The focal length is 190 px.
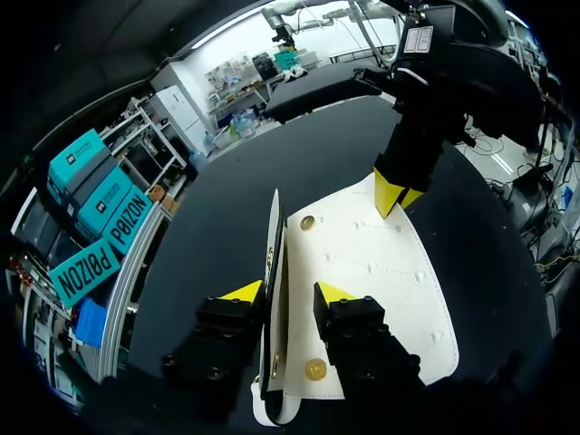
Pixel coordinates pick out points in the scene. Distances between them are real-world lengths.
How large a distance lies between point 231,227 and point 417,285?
30.4 cm

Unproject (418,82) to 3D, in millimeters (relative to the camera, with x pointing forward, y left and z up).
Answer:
(76, -79, 83)

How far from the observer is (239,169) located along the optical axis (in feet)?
1.615

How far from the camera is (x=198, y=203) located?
1.578ft

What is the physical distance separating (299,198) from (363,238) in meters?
0.164

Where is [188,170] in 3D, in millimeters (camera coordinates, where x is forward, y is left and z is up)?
(3304, 1982, 883)

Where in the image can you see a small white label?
[419, 38]

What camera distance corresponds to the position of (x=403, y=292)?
0.109m

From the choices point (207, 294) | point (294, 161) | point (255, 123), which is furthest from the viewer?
point (255, 123)

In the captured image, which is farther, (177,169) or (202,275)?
(177,169)

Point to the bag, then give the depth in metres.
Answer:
(372, 273), 0.134 metres

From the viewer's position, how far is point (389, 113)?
0.366 meters

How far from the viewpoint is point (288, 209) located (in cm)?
29.9

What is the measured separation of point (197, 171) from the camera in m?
3.318

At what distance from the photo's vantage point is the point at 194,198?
0.519m

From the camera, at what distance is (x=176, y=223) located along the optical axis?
477 mm

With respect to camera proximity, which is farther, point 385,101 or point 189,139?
point 189,139

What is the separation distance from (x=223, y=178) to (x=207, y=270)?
303mm
